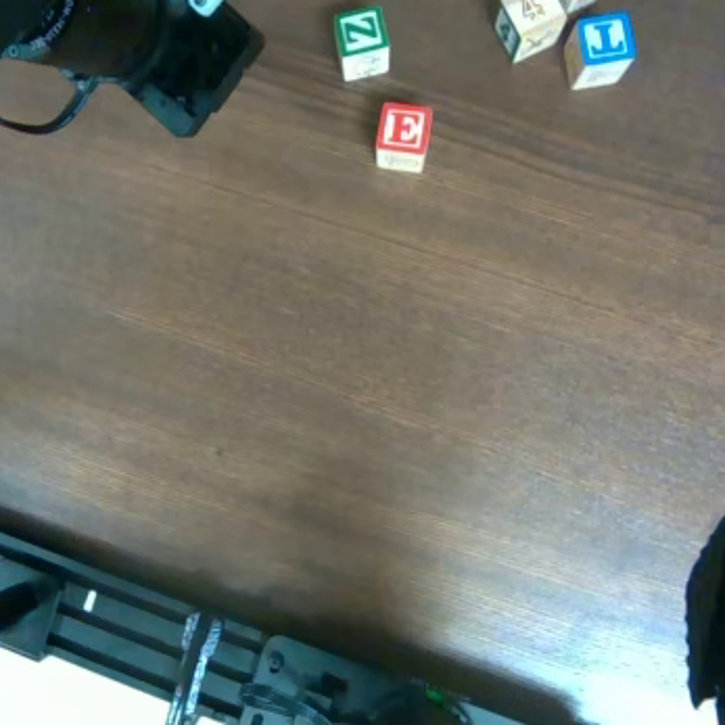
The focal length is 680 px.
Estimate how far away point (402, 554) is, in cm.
41.5
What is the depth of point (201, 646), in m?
0.40
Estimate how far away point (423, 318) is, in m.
0.43
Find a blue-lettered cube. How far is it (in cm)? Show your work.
Position in the image: (598, 47)
Opposite edges: (595, 15), (605, 84)
Apparent size = √((605 - 595)² + (84 - 15)²) = 70 px
Physical size ≈ 4.0 cm
Distance = focal length · physical size / apparent size = 680 · 4.0 / 70 = 38.9 cm
